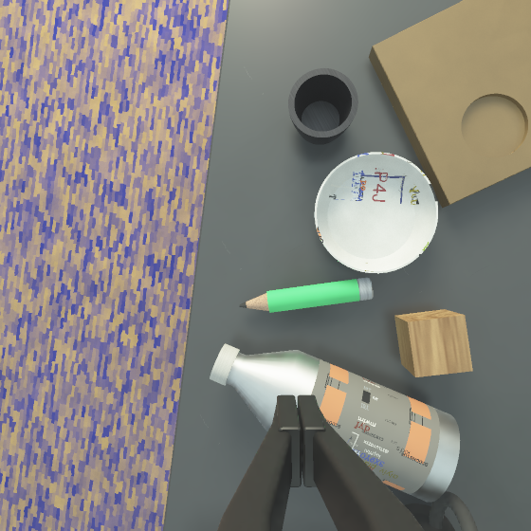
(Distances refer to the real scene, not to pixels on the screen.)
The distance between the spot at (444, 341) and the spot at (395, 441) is 80 mm.
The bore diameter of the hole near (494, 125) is 51 mm.
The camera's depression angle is 85°.
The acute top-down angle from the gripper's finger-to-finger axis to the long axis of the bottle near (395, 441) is 23°.
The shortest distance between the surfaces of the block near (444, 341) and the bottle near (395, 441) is 17 mm.
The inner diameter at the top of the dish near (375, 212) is 93 mm.
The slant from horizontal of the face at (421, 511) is 90°.
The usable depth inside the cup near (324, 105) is 36 mm.
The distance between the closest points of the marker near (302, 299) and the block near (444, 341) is 25 mm.
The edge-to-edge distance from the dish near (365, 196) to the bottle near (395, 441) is 76 mm.
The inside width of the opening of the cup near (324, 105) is 44 mm.
